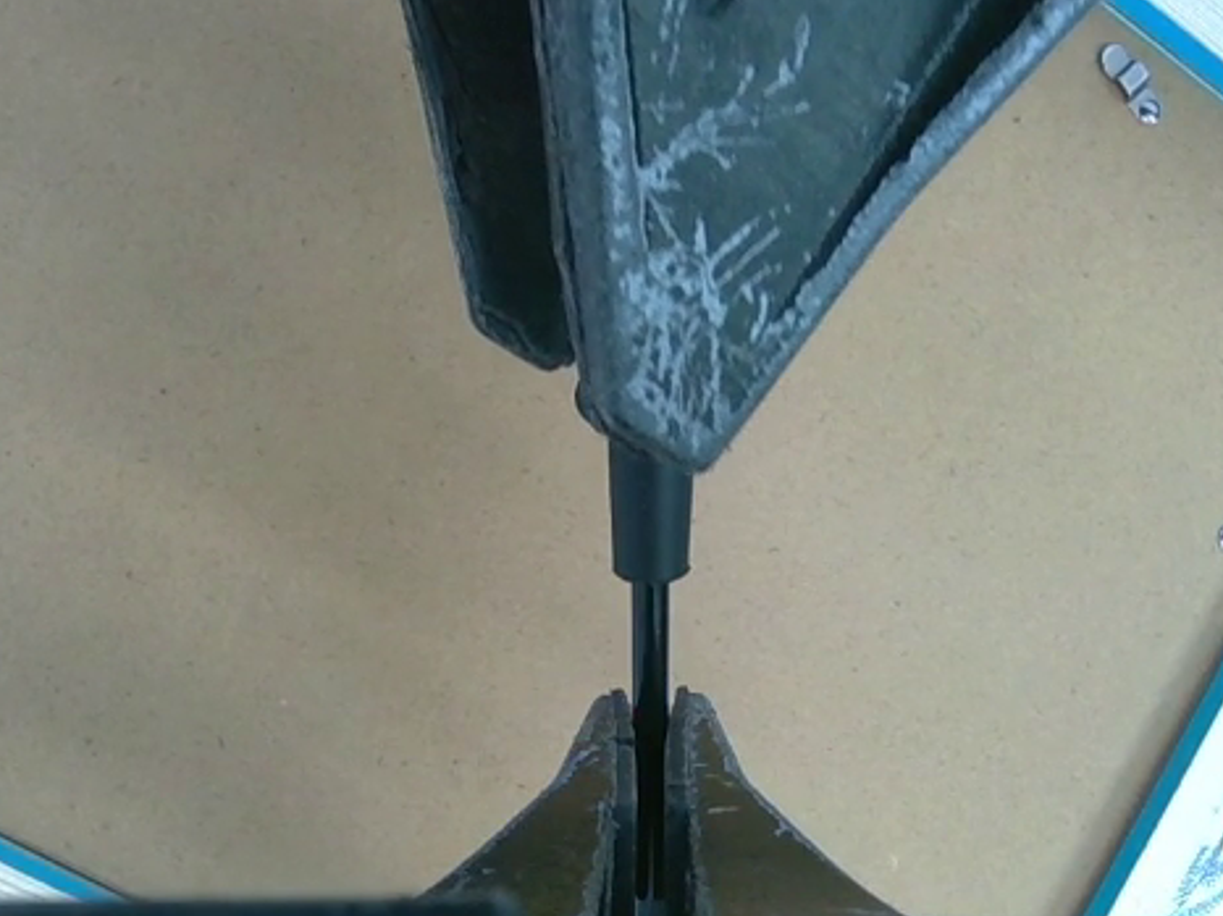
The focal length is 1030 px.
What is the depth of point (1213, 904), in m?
0.285
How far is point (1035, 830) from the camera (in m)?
0.265
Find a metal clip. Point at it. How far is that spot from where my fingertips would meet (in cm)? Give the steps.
Where the fingertips would meet: pixel (655, 727), depth ≈ 14.9 cm
Metal clip: pixel (1121, 69), depth ≈ 26.1 cm
Forward = object depth − fingertip depth = 26.1 − 14.9 = 11.2 cm
Right of the fingertips ≈ 11.8 cm
Down from the fingertips ≈ -15.3 cm
Total distance = √(forward² + right² + down²) = √(11.2² + 11.8² + (-15.3)²) = 22.3 cm
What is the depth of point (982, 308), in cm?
25.7
